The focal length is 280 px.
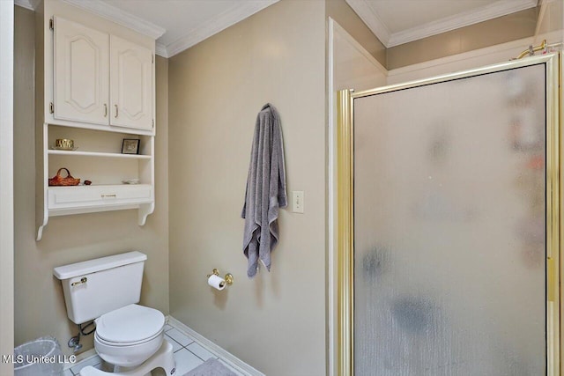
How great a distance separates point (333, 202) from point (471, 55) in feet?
4.68

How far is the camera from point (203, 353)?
2.07 metres

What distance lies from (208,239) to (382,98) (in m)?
1.54

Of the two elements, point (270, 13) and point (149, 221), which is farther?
point (149, 221)

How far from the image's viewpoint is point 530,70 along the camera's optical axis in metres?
1.06

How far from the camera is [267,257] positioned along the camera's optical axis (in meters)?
1.59

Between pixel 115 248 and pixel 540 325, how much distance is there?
2.53 m

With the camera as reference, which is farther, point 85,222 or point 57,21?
point 85,222

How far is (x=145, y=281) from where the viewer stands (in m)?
2.33

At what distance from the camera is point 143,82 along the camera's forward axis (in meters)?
1.99

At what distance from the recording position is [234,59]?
1.87 m

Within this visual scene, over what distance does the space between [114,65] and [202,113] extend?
2.05 ft

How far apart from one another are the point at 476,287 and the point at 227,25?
2080 millimetres

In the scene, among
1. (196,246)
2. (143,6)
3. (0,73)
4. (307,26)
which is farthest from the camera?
(196,246)

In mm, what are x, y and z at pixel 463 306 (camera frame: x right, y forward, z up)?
(793, 1208, -519)

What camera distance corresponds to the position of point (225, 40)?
6.35 ft

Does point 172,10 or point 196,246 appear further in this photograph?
point 196,246

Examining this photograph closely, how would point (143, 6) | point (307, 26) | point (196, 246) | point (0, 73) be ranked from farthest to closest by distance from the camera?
point (196, 246) > point (143, 6) > point (307, 26) > point (0, 73)

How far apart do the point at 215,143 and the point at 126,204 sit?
797 millimetres

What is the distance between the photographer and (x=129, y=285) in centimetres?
204

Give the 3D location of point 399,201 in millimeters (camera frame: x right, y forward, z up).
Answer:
(581, 1369, -65)

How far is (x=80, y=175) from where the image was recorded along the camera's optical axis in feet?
6.42

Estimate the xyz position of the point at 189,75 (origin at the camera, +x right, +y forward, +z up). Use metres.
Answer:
(-0.75, 2.22, 0.91)
